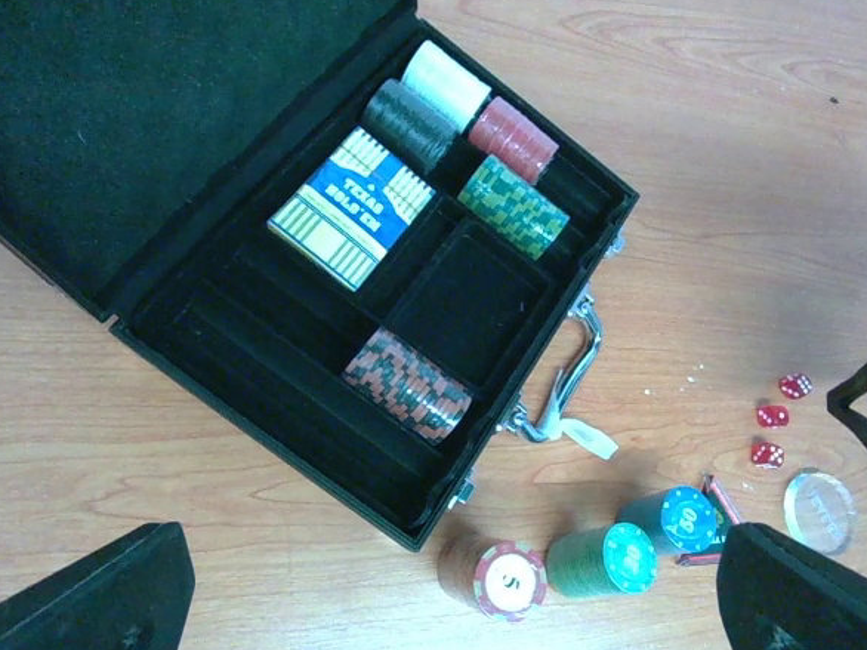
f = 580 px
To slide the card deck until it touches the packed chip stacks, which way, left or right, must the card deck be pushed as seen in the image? right
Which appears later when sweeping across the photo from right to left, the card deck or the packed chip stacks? the card deck
